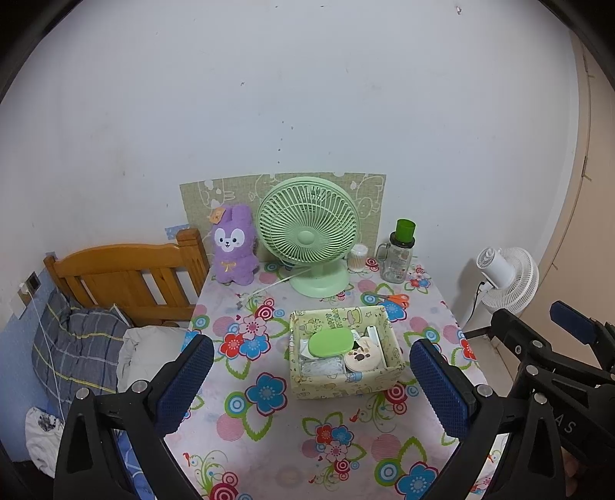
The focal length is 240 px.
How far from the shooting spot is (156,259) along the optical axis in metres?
0.68

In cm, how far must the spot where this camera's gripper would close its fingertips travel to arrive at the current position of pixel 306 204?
33.7

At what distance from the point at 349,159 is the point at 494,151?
1.792 feet

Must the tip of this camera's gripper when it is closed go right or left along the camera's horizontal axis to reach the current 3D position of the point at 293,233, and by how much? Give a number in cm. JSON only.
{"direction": "left", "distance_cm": 3.4}

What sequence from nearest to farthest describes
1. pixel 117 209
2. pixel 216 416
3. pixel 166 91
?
1. pixel 216 416
2. pixel 166 91
3. pixel 117 209

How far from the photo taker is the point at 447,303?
1.00 m

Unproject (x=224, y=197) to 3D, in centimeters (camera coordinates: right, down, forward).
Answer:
(-24.5, -20.6, 62.2)

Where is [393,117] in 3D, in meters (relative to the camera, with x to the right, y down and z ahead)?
(0.224, -0.408, 0.514)

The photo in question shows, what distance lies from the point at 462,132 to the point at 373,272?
551 millimetres

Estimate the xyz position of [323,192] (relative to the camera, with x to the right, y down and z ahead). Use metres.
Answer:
(0.025, -0.142, 0.426)

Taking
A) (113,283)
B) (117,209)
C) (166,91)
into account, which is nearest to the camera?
(166,91)

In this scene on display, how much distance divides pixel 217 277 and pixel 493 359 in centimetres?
166.7

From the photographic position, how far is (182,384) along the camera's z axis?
2.96 inches

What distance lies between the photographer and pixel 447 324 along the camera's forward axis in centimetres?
54.3

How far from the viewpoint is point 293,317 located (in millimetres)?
455

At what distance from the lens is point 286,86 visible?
451 millimetres

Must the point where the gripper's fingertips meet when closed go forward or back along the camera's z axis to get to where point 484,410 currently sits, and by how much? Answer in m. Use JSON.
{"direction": "back", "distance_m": 0.079}

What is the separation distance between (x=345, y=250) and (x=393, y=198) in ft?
0.93

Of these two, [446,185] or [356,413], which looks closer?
[356,413]

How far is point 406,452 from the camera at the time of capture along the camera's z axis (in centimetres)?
30.6

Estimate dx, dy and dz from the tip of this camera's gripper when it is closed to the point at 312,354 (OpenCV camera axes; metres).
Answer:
(0.005, 0.133, 0.316)

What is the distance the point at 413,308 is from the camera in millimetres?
593

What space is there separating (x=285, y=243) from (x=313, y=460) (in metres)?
0.43

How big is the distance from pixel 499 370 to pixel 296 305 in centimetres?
145.5

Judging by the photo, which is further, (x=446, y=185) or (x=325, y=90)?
(x=446, y=185)

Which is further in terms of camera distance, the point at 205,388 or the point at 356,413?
the point at 205,388

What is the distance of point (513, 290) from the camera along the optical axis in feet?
2.06
